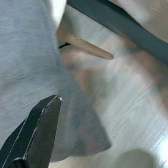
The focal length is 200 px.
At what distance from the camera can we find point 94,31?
72.5cm

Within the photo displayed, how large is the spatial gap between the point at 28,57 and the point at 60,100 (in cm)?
6.9

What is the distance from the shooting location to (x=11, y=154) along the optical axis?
0.241 feet

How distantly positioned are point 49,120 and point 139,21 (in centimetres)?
39.0

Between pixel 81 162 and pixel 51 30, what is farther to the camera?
pixel 81 162

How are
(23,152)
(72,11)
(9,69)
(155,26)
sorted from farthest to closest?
(72,11) → (155,26) → (9,69) → (23,152)

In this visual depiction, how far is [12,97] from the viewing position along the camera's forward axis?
15.4 cm

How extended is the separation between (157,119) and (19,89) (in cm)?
55.6

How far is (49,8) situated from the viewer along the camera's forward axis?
207mm

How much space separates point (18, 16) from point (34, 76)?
2.53 inches

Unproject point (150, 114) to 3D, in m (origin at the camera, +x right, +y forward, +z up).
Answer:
(0.218, 0.627, -0.100)

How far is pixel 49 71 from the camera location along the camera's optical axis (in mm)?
167

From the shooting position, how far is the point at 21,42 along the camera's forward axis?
0.171 metres

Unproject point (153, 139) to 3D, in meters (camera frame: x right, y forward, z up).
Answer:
(0.222, 0.612, -0.177)

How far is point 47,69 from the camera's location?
0.167 m

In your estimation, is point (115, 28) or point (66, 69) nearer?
point (66, 69)

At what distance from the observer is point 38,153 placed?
0.082m
